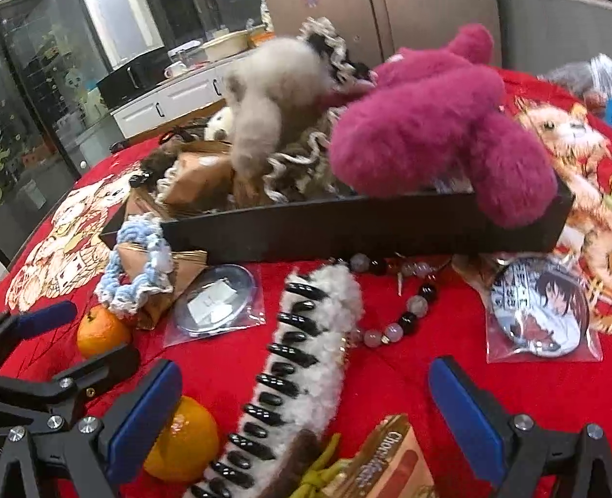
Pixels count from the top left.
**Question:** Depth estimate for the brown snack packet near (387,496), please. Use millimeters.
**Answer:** 58 mm.

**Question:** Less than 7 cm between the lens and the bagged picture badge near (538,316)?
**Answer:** no

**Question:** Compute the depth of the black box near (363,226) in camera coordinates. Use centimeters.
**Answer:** Maybe 14.6 cm.

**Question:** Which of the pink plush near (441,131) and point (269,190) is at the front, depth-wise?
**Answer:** The pink plush near (441,131) is closer.

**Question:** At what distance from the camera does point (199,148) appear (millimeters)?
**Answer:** I'd estimate 175 mm.

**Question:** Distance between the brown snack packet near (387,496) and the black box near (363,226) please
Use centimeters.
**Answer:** 11.7 cm or so.

